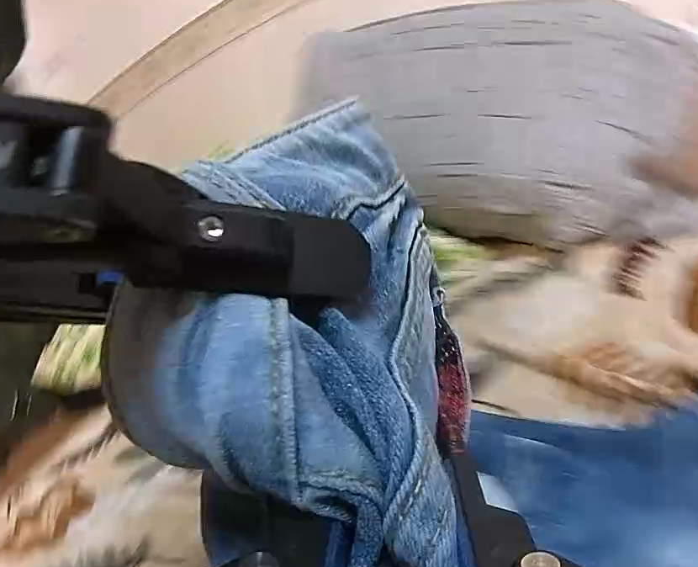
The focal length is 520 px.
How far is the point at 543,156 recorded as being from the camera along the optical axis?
0.543 meters

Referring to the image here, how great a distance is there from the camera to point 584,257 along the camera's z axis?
0.525 metres

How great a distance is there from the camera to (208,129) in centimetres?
115.9

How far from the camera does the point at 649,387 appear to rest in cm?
31.0

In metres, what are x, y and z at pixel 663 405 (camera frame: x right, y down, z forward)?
(0.207, 0.078, 0.289)

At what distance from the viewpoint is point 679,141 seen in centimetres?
53.5

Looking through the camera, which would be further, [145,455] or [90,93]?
[90,93]

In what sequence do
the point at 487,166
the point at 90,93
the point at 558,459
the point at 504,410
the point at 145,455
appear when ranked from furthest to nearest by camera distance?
the point at 90,93
the point at 487,166
the point at 145,455
the point at 504,410
the point at 558,459

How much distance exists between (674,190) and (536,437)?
1.542 feet

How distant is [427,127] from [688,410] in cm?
49.5

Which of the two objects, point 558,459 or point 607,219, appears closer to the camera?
point 558,459

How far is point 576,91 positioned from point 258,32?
2.418ft

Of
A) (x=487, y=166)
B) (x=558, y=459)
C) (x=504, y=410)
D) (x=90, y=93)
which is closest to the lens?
(x=558, y=459)

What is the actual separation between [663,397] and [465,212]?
363 mm

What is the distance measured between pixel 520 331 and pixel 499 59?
14.88 inches

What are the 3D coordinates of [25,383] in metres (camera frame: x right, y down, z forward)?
(-0.781, 0.218, 1.052)

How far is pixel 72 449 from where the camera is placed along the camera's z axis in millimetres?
612

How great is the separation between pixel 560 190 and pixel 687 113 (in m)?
0.238

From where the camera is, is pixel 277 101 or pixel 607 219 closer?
pixel 607 219

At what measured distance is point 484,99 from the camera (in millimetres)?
606

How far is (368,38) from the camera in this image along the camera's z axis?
0.775 m

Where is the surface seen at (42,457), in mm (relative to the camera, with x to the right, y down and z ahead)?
(-453, 240, 630)

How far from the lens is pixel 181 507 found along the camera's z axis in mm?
400
